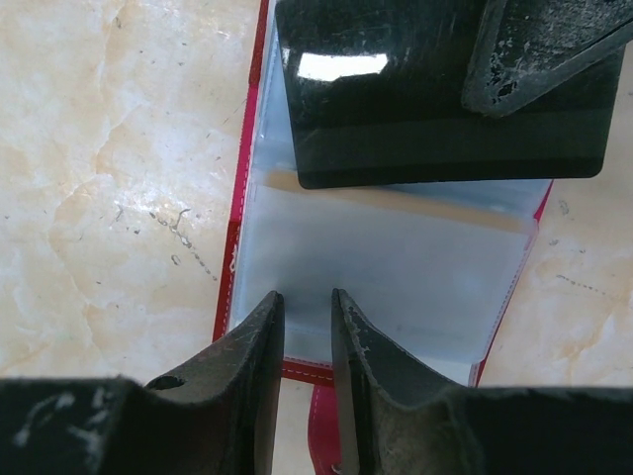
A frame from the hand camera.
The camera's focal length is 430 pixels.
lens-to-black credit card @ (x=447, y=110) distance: 4.5 in
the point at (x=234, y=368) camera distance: 3.2 in
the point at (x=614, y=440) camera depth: 1.2 in
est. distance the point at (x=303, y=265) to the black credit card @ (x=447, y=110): 2.6 in
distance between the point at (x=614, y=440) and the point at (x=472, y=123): 3.9 in
